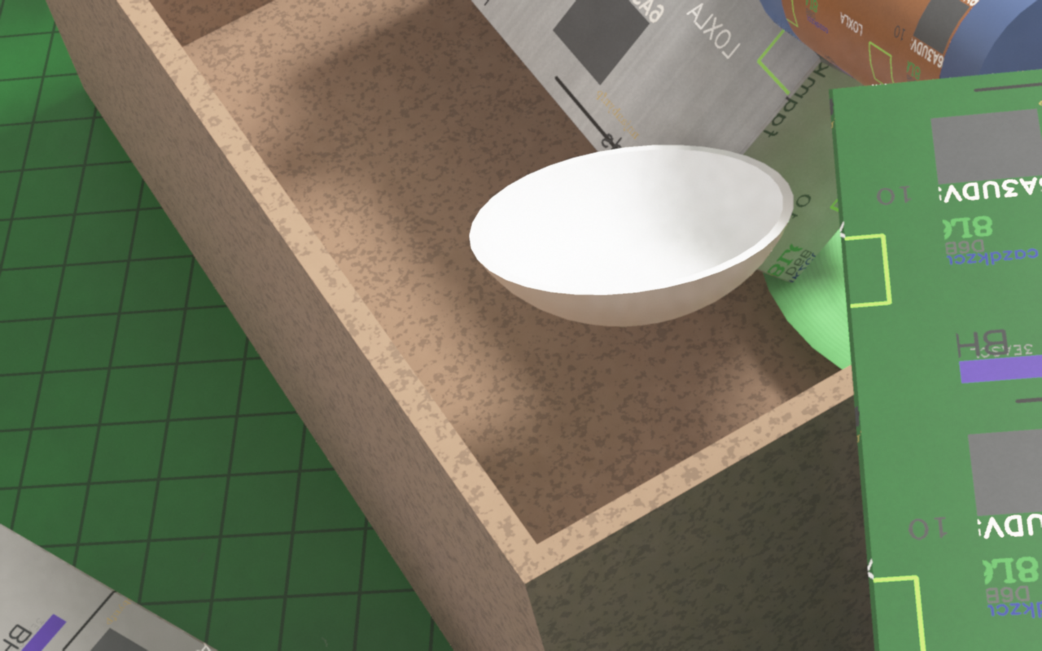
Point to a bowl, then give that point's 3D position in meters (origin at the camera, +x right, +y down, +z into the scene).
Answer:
(633,232), at (0.034, -0.028, 0.724)

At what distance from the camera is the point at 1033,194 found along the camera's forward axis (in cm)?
45.2

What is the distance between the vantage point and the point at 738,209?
27.97 inches

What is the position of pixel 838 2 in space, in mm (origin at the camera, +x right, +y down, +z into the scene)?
(87, -89, 656)

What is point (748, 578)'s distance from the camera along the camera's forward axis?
59.6cm

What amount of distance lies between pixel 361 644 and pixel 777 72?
218mm

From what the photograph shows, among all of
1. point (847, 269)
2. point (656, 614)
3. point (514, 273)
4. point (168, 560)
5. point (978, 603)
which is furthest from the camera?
point (168, 560)

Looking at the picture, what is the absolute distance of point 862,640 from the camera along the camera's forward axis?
64.8cm

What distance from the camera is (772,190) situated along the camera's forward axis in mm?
698

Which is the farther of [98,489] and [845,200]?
[98,489]

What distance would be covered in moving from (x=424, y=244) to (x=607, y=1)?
0.12 m

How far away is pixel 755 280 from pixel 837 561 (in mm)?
205

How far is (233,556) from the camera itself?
30.38 inches

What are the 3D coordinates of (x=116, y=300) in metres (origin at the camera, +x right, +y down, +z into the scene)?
(-0.143, -0.009, 0.847)

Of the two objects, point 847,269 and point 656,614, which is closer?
point 847,269

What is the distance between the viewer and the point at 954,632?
398 mm

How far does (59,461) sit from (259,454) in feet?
0.23

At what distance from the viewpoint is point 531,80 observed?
878mm
